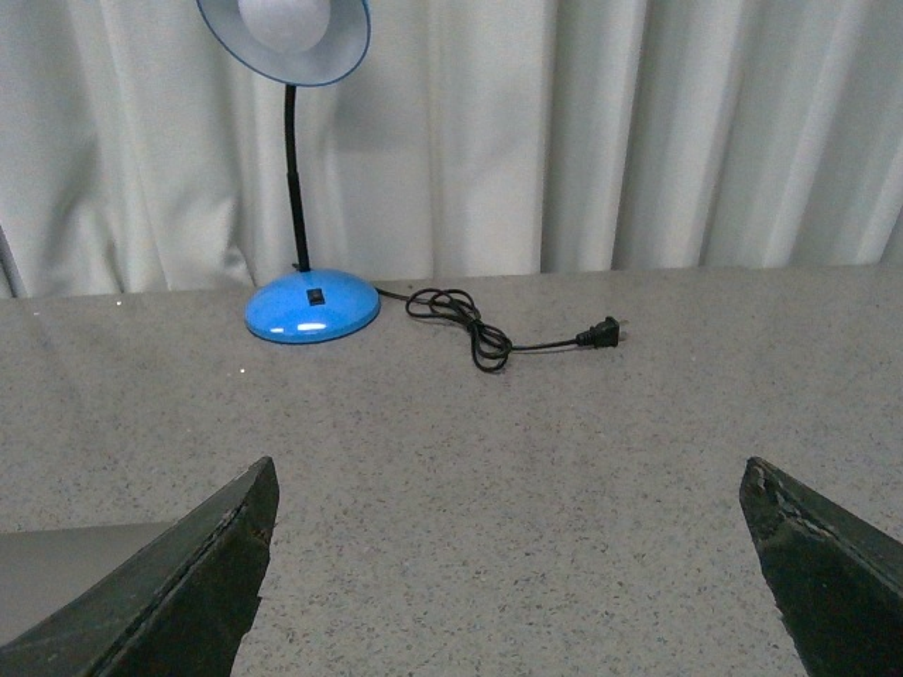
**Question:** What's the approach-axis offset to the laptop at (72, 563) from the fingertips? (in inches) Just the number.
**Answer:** 5.5

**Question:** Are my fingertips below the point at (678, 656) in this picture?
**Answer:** no

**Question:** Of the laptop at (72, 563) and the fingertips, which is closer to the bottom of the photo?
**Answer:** the laptop at (72, 563)

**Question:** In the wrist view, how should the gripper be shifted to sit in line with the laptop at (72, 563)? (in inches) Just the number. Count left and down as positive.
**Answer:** [9.1, 8.0]

